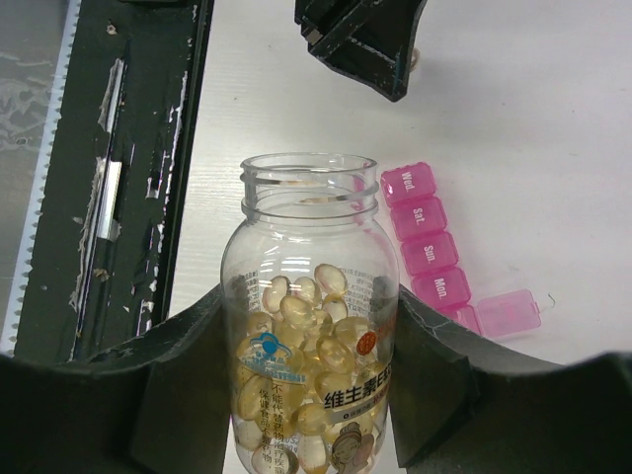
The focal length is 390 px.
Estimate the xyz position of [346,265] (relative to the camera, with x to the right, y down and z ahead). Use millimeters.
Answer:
(7, 7, 96)

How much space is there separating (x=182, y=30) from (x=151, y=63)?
4.3 cm

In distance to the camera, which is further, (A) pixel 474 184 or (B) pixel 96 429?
(A) pixel 474 184

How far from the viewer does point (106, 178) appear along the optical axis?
1.110ft

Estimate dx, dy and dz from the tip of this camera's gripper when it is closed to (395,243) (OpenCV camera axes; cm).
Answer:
(6.6, -1.3, 16.2)

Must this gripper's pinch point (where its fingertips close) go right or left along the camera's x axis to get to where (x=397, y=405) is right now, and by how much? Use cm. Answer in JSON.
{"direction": "right", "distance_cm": 2.6}

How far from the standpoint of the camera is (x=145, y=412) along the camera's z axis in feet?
0.197

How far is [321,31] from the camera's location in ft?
0.718

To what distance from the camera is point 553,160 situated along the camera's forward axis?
0.318 metres

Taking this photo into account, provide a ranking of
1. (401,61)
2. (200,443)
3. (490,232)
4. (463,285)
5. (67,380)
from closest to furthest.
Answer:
(67,380) → (200,443) → (401,61) → (463,285) → (490,232)

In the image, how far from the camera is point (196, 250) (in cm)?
32.6

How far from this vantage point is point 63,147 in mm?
345

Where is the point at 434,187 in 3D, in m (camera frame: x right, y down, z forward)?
(0.092, -0.040, 0.299)

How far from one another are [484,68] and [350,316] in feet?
1.064

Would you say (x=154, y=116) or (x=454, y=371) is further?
(x=154, y=116)

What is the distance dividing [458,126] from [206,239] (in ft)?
0.771

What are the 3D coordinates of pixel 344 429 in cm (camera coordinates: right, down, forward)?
(0.7, 5.0, 10.0)

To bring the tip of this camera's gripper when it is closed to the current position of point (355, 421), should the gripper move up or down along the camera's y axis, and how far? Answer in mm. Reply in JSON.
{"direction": "down", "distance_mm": 32}

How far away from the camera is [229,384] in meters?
0.113

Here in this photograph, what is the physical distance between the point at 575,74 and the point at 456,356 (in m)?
0.362

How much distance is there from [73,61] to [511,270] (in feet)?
1.417

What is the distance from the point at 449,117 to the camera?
33.0cm

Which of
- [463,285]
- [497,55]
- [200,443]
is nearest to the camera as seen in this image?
[200,443]

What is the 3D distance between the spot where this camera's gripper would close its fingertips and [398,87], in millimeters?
179

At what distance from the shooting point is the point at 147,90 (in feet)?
1.150

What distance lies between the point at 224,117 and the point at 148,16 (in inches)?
5.10

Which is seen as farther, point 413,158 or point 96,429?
point 413,158
